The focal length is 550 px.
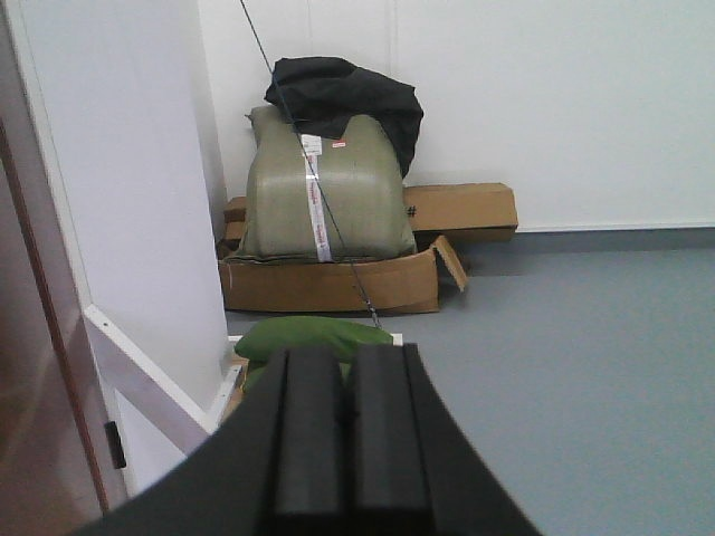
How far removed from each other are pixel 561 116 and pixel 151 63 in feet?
5.512

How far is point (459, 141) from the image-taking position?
2325 millimetres

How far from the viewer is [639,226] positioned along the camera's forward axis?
7.853 ft

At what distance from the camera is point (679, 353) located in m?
1.696

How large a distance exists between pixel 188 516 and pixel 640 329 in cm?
203.5

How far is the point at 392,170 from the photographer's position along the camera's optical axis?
200.3 cm

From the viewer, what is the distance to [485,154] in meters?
2.339

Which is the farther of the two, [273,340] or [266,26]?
[266,26]

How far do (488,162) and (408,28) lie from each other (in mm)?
644

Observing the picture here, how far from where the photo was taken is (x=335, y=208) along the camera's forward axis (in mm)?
1886

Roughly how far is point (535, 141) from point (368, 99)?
763 millimetres

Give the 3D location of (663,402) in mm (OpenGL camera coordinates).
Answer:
(852, -432, -1485)

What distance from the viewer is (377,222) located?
1.888 metres

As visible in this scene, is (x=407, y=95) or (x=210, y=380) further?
(x=407, y=95)

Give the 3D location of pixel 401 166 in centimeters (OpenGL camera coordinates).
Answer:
(22.5, 30.2, -220.3)

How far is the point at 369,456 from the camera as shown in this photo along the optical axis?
84 millimetres
